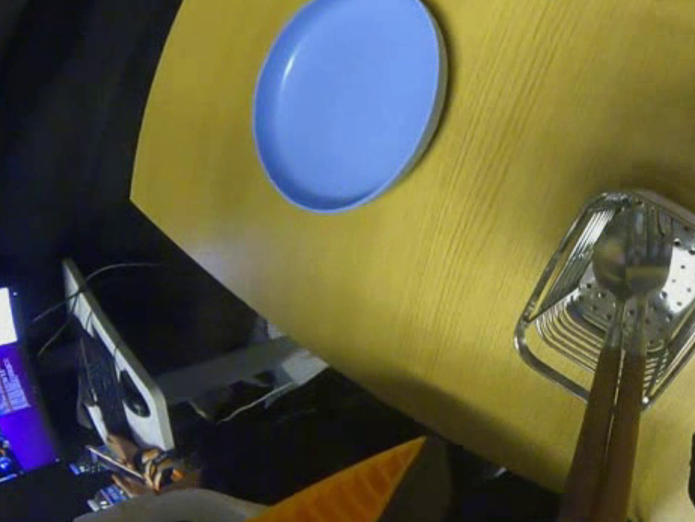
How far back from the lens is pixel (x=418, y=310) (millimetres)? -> 377 mm
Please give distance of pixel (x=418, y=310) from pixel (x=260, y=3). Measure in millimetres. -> 421 mm
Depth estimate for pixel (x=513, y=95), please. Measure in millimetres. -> 294 mm
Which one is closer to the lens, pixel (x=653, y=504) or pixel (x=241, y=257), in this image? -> pixel (x=653, y=504)
